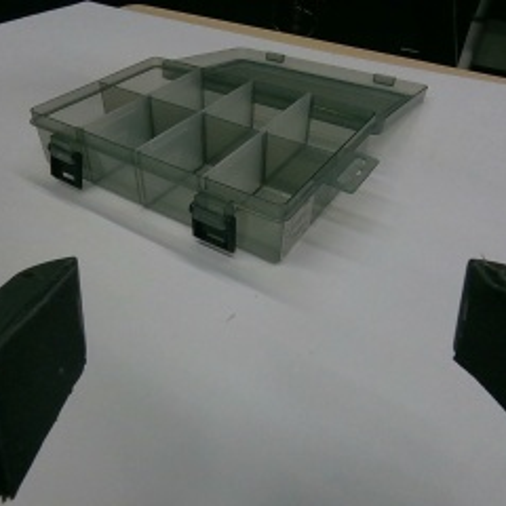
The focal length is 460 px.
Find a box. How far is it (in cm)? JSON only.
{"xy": [131, 171], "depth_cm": 27.6}
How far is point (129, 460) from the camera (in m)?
0.171
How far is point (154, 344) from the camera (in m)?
0.211
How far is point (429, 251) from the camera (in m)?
0.259
